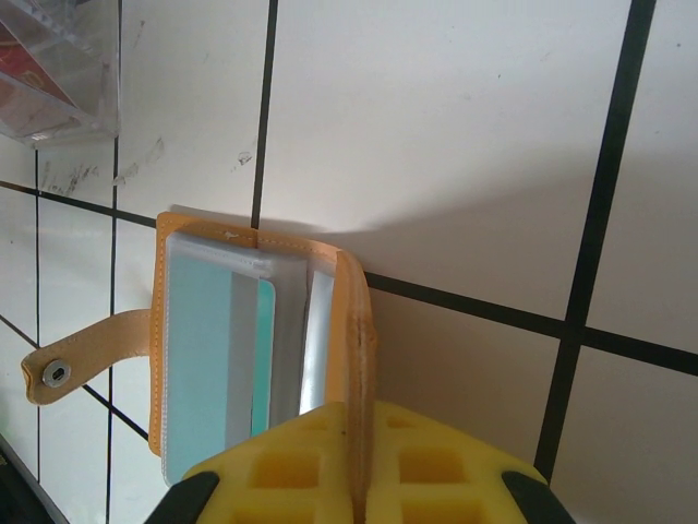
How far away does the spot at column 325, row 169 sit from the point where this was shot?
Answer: I'd estimate 12.5 cm.
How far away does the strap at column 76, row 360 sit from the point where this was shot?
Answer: I'd estimate 15.6 cm.
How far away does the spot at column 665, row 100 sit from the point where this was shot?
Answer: I'd estimate 7.7 cm.
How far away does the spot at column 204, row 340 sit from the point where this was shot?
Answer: I'd estimate 14.1 cm.
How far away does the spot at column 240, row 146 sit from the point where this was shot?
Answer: I'd estimate 14.6 cm.
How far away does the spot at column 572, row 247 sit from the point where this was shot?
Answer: I'd estimate 8.7 cm.
